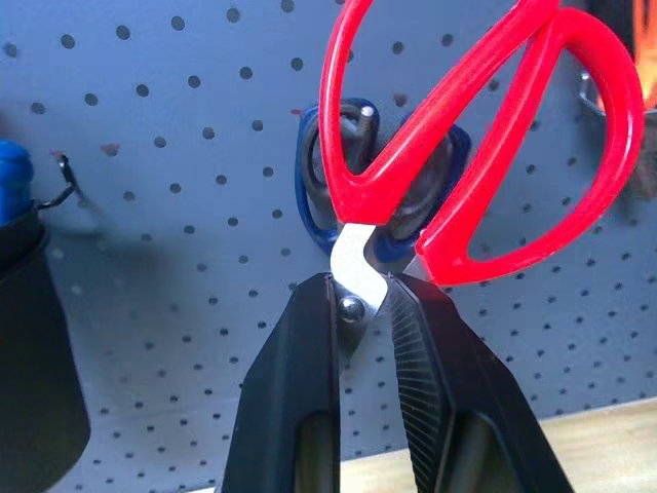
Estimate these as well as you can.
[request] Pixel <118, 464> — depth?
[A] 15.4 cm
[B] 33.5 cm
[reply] B
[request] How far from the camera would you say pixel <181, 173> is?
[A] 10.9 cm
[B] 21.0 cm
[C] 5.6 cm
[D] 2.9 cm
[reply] B
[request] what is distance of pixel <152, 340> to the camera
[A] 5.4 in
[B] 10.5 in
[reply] B
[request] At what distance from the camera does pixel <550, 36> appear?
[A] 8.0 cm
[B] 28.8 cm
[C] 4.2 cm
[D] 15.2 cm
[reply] A
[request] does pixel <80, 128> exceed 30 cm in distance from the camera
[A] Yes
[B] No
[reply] B
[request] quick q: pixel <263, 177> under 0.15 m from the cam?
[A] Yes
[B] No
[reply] B
